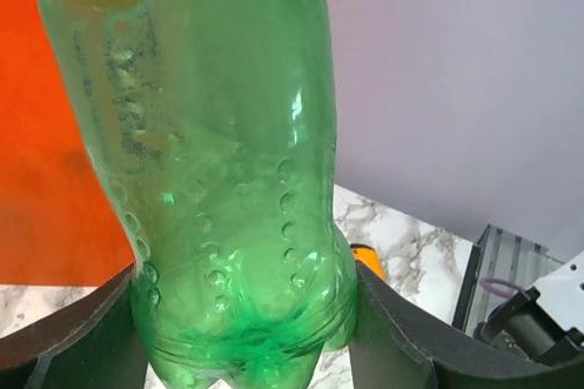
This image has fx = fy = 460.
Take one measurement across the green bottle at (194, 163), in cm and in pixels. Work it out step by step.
Real size ≈ 5.2 cm
Edges: (98, 174), (334, 149)
Size in pixels = √((334 - 98)² + (174 - 149)²) = 237 px
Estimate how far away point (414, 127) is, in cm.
69.7
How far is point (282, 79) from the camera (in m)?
0.092
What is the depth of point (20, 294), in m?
0.509
